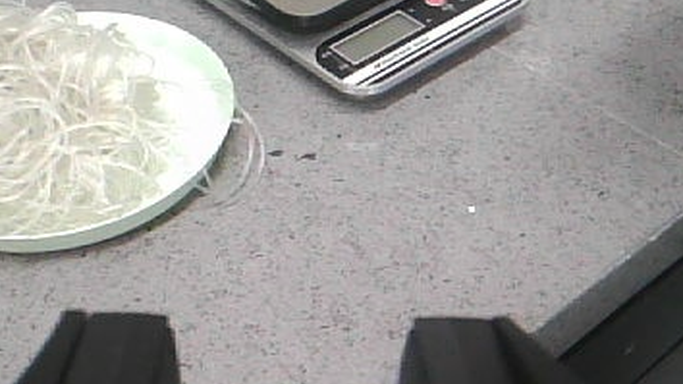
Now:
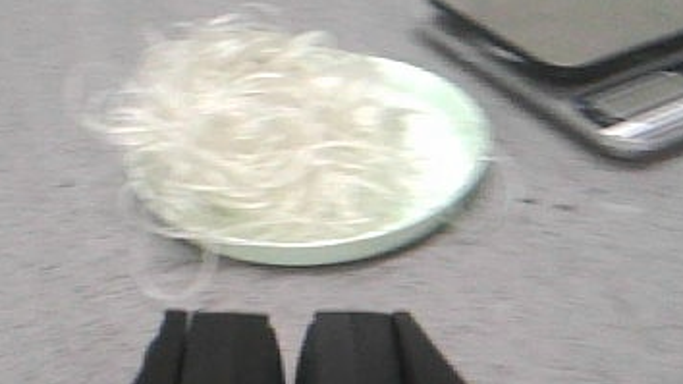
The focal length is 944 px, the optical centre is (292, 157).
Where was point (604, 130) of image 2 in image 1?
[343, 77]
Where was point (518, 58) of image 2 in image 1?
[261, 9]
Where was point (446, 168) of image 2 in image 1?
[198, 131]
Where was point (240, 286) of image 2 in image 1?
[0, 279]
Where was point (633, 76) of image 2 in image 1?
[367, 19]
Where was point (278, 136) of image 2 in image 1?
[24, 129]
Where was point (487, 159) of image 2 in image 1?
[236, 121]
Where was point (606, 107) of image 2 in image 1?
[345, 51]
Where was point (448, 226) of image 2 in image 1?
[204, 191]
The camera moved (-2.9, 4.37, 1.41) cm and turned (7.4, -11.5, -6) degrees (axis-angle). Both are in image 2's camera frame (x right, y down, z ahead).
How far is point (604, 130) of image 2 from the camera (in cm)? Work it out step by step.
Same point in image 1: (343, 77)
Lens distortion: small
Corrected for the turn = (343, 77) rotated by (-7.4, 11.5, 6) degrees = (539, 215)
Shift in y = 215 - 130 = 85 px
Pixels from centre = 215 - 157 = 58 px
Depth = (focal length * move down - pixels from centre * move ahead) / shift = (944 * 4.37 - 58 * 1.41) / 85 = (4125.28 - 81.78) / 85 = 4043.5 / 85 = 47.6 cm
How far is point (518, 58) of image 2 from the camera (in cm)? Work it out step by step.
Same point in image 1: (261, 9)
Lens distortion: small
Corrected for the turn = (261, 9) rotated by (-7.4, 11.5, 6) degrees = (461, 139)
Shift in y = 139 - 58 = 81 px
Pixels from centre = 139 - 157 = -18 px
Depth = (focal length * move down - pixels from centre * move ahead) / shift = (944 * 4.37 - (-18) * 1.41) / 81 = (4125.28 - (-25.38)) / 81 = 4150.66 / 81 = 51.2 cm
